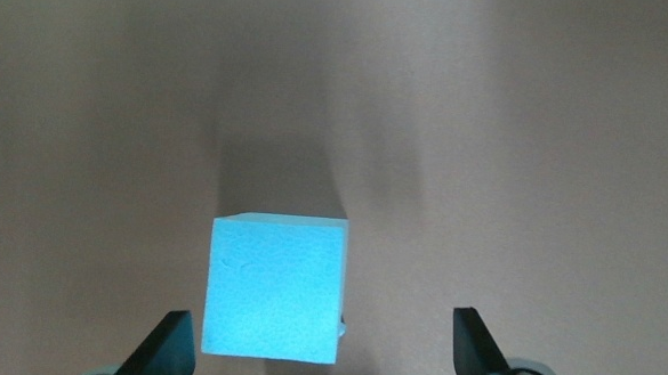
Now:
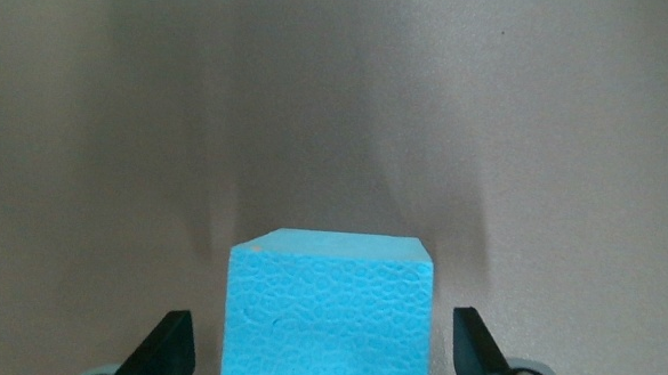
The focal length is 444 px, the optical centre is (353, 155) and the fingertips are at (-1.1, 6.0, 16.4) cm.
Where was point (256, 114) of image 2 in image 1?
[233, 117]
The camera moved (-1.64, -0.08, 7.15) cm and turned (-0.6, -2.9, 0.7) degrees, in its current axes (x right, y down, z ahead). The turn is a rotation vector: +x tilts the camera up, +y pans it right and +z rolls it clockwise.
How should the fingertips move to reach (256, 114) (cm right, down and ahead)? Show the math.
Match in image 1: (233, 117)
Lens distortion: small
With the camera's turn undone = (233, 117) rotated by (0.6, 2.9, -0.7) degrees = (256, 114)
Shift in x = 256 - 256 = 0 px, too small to triangulate
Estimated depth ≈ 19.5 cm
Right of the camera = (x - centre x) * depth / focal length = (256 - 353) * 19.5 / 444 = -4.3 cm
Down from the camera = (y - centre y) * depth / focal length = (114 - 155) * 19.5 / 444 = -1.8 cm
Offset = (right, down, depth) - fingertips = (-4.3, -1.8, 19.5) - (-1.1, 6.0, 16.4) = (-3.2, -7.8, 3.1) cm
Between the fingers? no
